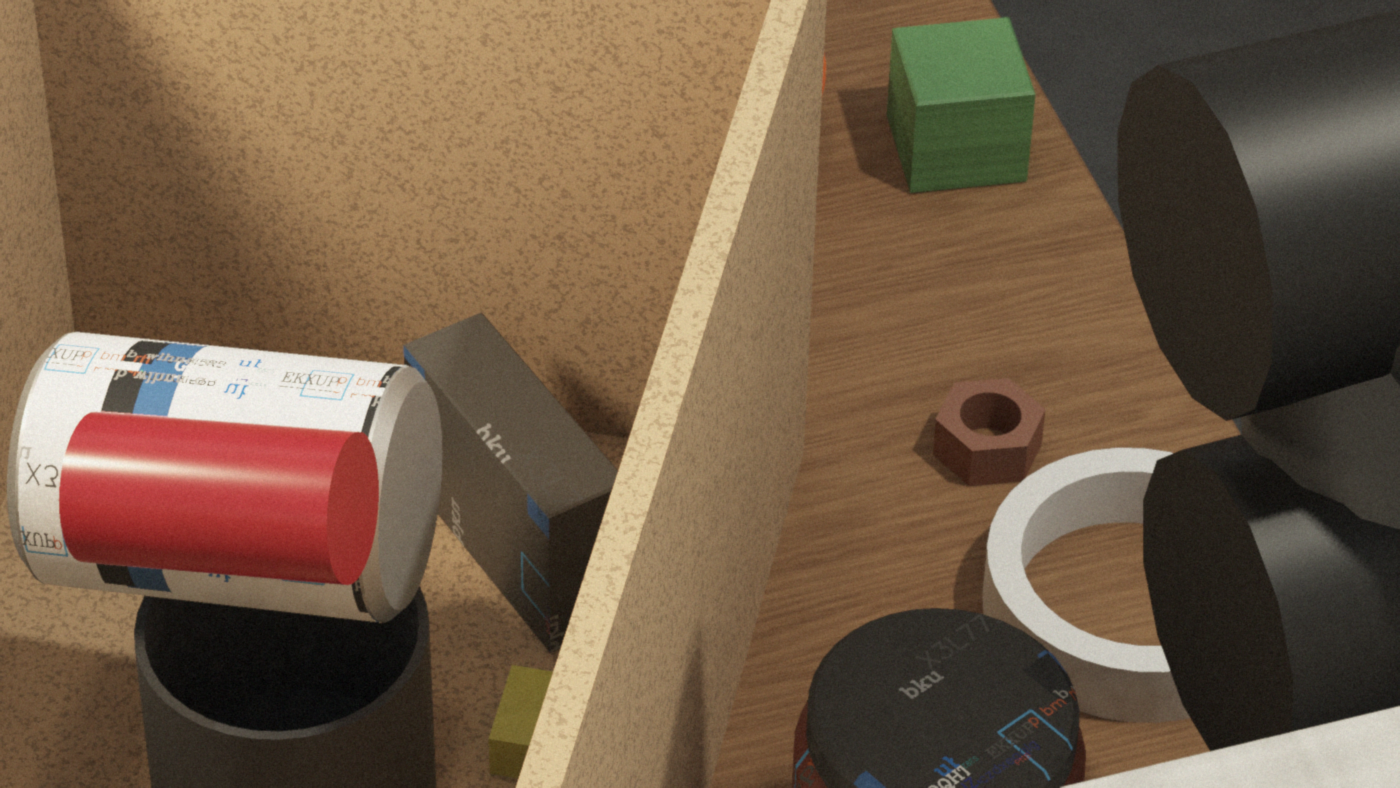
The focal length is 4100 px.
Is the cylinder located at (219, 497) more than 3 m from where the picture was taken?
No
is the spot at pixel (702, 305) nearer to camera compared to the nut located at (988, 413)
Yes
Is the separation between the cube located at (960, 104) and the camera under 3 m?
Yes
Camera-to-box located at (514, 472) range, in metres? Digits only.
1.26
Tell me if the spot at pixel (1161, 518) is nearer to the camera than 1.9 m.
Yes
